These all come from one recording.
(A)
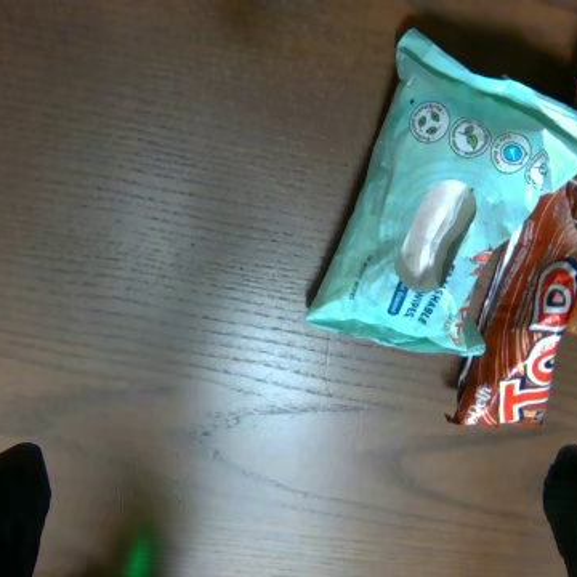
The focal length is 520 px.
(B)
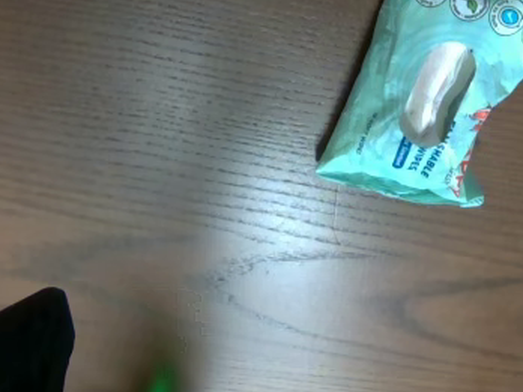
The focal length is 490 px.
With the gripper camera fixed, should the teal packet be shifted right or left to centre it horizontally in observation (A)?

left

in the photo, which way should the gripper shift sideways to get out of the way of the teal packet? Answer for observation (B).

left

